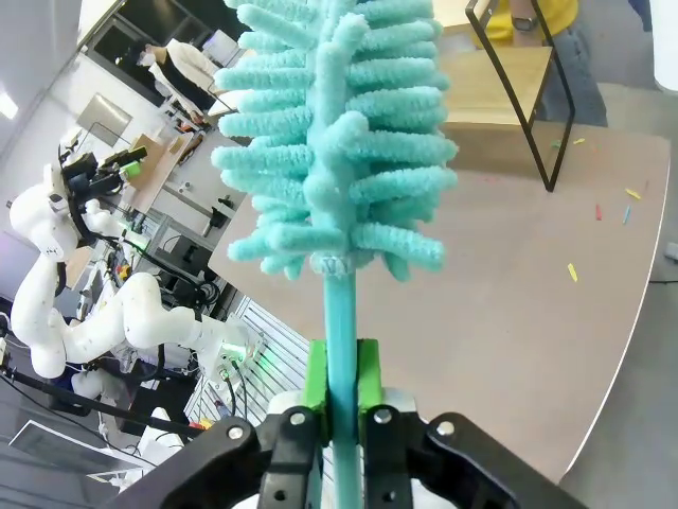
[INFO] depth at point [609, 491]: 87.2cm.
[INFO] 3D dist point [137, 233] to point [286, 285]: 191.5cm.
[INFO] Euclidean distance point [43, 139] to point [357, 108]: 651.3cm.
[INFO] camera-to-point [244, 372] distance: 109.9cm.
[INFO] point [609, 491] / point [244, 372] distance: 127.9cm.
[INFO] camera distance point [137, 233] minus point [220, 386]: 122.4cm.
